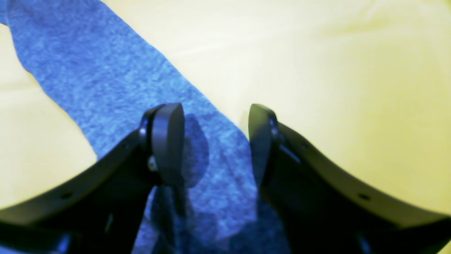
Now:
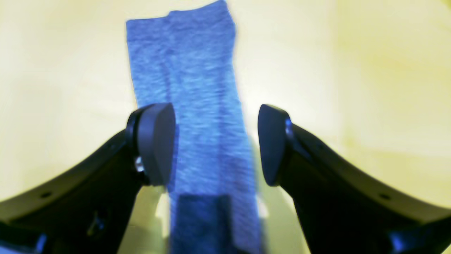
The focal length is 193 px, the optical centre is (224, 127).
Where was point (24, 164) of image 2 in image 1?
out of view
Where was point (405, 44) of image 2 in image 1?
out of view
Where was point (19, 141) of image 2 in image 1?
out of view
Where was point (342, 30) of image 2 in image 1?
out of view
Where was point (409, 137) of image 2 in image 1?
[166, 49]
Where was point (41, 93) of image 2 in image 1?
out of view
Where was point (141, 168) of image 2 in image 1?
on the gripper
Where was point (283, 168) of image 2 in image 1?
on the gripper
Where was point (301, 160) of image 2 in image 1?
on the gripper
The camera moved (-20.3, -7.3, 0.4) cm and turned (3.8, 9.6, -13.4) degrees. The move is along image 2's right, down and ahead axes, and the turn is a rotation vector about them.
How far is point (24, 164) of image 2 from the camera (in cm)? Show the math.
Match in image 1: out of view, so can't triangulate
Estimated depth ≈ 15.3 cm
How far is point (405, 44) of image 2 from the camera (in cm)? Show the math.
Match in image 1: out of view, so can't triangulate
Estimated depth ≈ 17.2 cm
